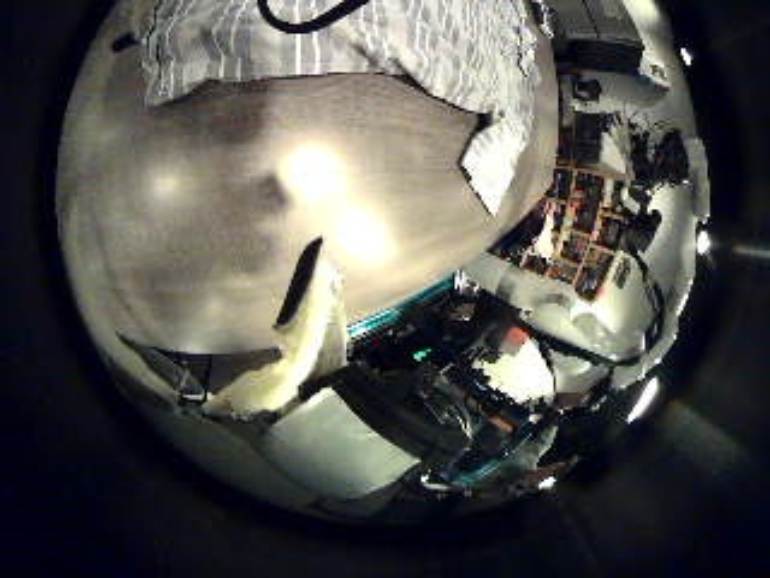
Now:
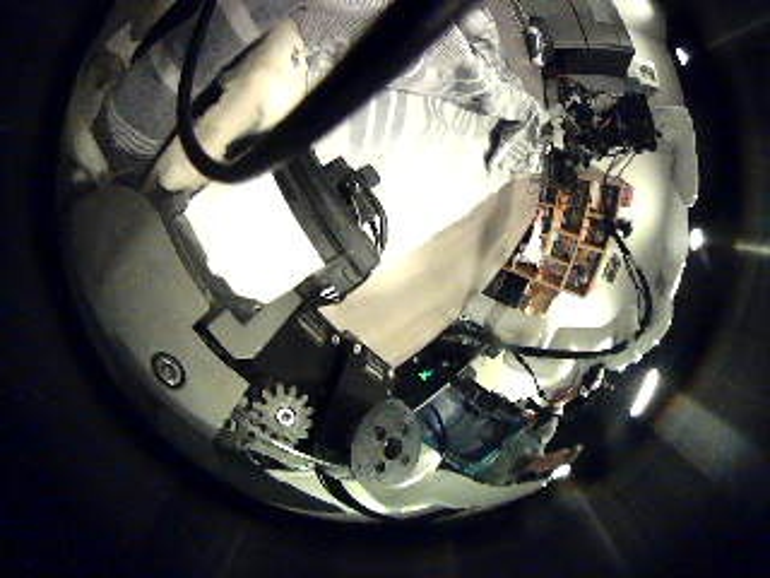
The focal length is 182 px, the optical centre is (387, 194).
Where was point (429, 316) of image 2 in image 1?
[430, 228]
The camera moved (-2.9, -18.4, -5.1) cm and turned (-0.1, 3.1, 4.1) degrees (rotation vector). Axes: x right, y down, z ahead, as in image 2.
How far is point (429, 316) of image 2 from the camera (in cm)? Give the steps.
In image 1: (430, 228)
Lens distortion: too large to triangulate
Depth by eye ≈ 29.2 cm
